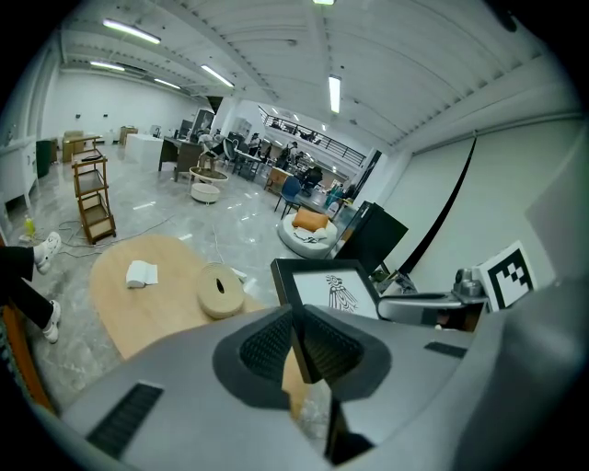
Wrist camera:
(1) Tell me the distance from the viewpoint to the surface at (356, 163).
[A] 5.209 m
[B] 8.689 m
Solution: [A] 5.209 m
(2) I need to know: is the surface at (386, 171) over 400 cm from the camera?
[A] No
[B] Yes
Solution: [A] No
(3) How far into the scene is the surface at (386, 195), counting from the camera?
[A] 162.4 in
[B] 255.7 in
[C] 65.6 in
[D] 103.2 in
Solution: [D] 103.2 in
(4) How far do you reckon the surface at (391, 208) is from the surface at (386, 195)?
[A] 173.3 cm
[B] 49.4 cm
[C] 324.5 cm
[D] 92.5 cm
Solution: [B] 49.4 cm
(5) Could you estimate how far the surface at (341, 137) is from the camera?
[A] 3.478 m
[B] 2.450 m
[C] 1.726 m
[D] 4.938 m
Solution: [D] 4.938 m
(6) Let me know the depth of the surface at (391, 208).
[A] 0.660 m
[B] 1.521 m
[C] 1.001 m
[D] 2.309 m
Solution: [D] 2.309 m
